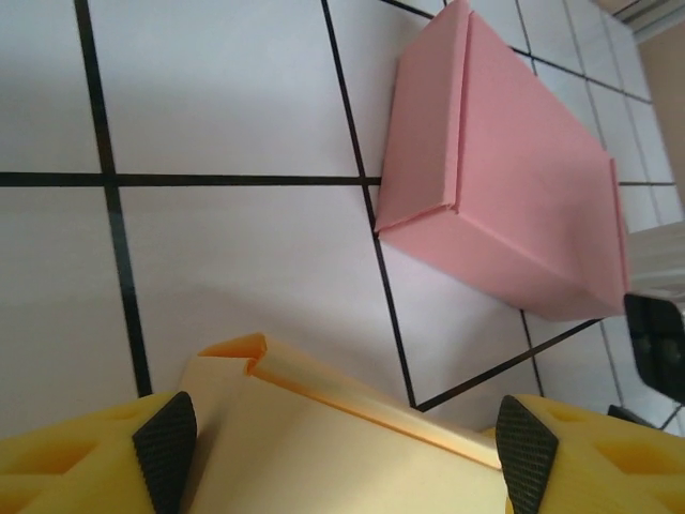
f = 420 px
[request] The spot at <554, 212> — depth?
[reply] 19.7 centimeters.
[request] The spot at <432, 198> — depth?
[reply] 15.5 centimeters.
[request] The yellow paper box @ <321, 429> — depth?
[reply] 10.0 centimeters.
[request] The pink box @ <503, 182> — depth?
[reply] 17.4 centimeters.
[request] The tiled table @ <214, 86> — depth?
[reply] 14.9 centimeters.
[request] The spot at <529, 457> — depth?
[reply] 8.0 centimeters.
